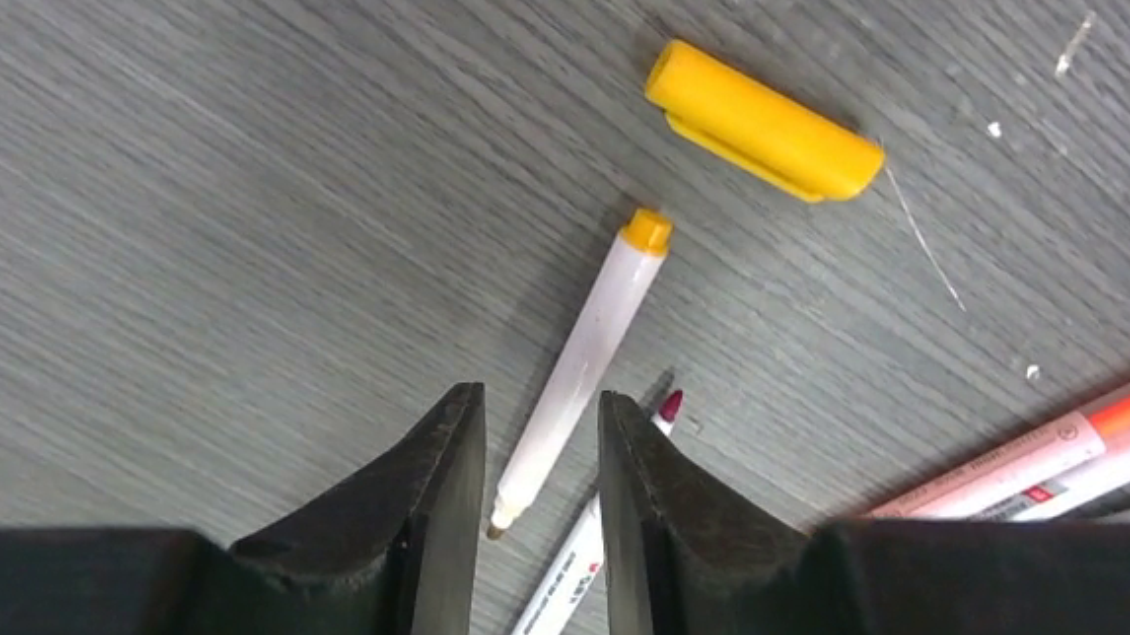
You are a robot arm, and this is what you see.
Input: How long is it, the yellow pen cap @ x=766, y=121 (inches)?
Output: 1.7 inches
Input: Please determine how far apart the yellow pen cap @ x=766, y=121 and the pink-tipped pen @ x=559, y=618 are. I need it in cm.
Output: 12.6 centimeters
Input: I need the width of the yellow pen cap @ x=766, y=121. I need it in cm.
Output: 1.5 centimeters
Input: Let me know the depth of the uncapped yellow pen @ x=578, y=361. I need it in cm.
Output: 15.6 centimeters
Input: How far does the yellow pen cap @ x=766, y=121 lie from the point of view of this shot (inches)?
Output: 5.1 inches
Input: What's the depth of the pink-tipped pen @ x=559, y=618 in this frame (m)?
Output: 0.189 meters
